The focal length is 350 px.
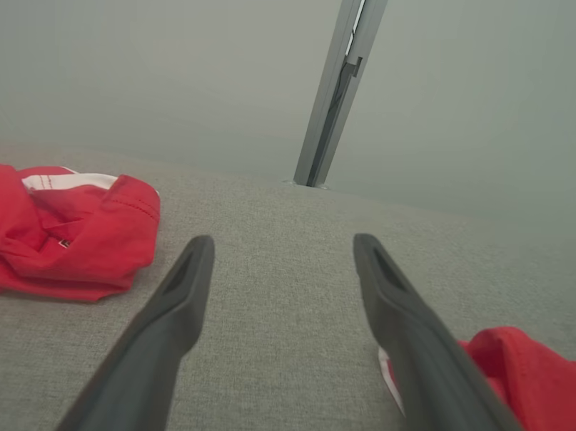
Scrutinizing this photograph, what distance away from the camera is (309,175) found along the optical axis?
30.04 inches

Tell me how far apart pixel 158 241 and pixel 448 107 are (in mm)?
632

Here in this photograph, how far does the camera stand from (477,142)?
28.59 inches

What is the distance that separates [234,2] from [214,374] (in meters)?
0.580

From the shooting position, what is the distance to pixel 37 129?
0.667m

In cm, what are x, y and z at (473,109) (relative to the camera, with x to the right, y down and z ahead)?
(36.6, -21.0, 68.9)

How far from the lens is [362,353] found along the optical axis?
8.74 inches

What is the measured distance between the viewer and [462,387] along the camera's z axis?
0.060 m

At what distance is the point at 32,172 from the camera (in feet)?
0.839

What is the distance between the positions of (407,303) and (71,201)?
23.0 cm

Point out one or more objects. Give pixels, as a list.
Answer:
- garment (561, 390)

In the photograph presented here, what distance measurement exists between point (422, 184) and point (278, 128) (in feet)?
1.128

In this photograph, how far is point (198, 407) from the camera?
0.173 metres

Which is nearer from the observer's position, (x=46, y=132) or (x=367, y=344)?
(x=367, y=344)

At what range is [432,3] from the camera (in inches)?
23.37

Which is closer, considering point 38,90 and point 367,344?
point 367,344

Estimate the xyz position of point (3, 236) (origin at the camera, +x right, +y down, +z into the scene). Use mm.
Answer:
(-160, 12, 193)

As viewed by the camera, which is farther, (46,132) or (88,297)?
(46,132)
